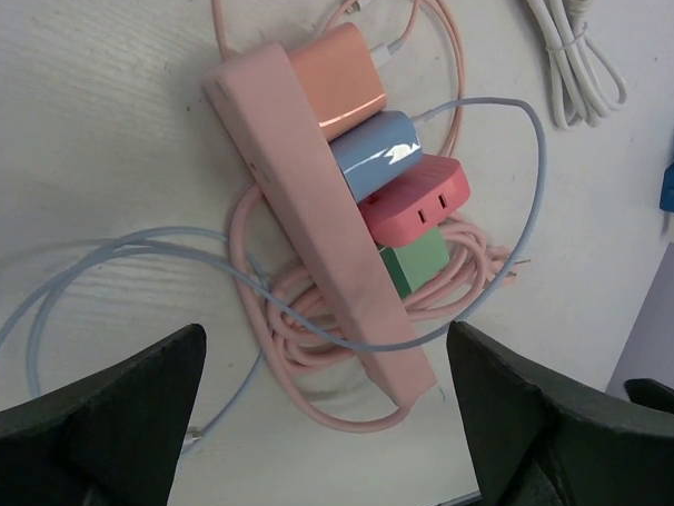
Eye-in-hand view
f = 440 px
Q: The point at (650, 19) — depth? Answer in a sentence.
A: Its depth is about 40.1 cm.
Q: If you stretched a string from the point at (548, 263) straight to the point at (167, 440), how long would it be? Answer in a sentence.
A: The distance is about 40.7 cm.
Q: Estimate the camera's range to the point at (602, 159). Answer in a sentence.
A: The camera is 42.9 cm from the point at (602, 159).
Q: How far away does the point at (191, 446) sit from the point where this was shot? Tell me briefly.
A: 24.5 cm or so.
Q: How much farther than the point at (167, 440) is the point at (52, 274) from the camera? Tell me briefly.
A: Close to 6.7 cm.
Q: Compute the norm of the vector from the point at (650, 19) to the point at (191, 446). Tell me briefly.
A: Roughly 52.8 cm in a straight line.
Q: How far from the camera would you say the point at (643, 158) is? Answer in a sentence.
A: I'd estimate 48.6 cm.
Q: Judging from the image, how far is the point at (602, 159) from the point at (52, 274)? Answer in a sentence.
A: The distance is about 47.1 cm.
